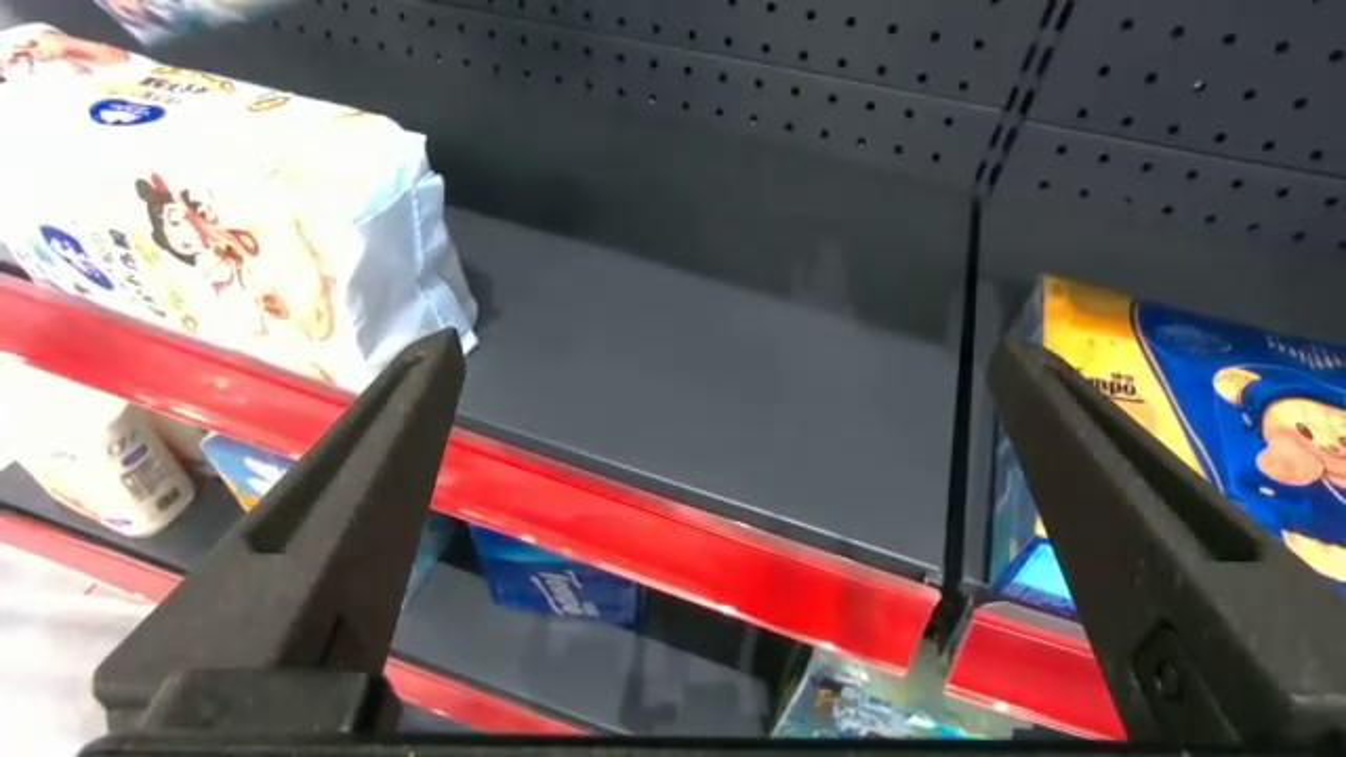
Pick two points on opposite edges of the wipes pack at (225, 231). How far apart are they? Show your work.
Physical size ≈ 10.9 cm
Edges: (197, 337), (263, 89)
Apparent size = sqrt((263 - 197)^2 + (337 - 89)^2) = 257 px
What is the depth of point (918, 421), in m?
0.32
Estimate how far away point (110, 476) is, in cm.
66.0
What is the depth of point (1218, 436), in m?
0.26
